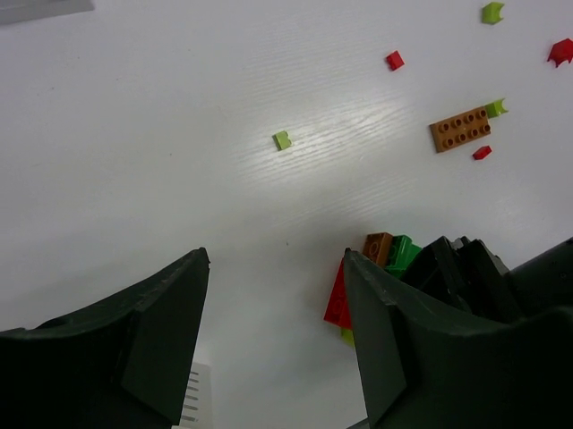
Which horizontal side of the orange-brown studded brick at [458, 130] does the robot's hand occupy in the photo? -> left
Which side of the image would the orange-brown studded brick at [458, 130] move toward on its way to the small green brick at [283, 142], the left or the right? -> left
